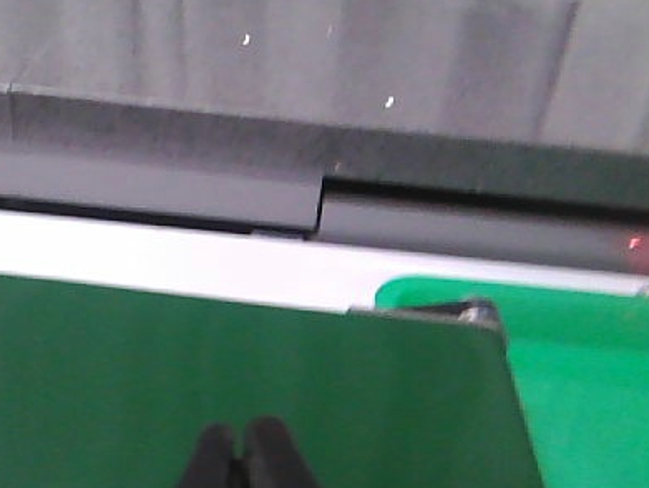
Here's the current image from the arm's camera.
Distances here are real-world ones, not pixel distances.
Please determine how far apart pixel x=117, y=440 and pixel x=445, y=417 are.
About 0.139 m.
Estimate the camera's range to pixel x=304, y=90.
0.607 m from the camera.
Judging from the image, how far is pixel x=571, y=266 from pixel x=304, y=90?
approx 0.234 m
Which is the far one, pixel x=117, y=440 or pixel x=53, y=243?
Pixel x=53, y=243 is more distant.
Need depth of pixel x=571, y=266 from the camera.
Estimated at 0.622 m.
Which lies at the greater depth: pixel x=445, y=417 or pixel x=108, y=258?
Pixel x=108, y=258, I'd say.
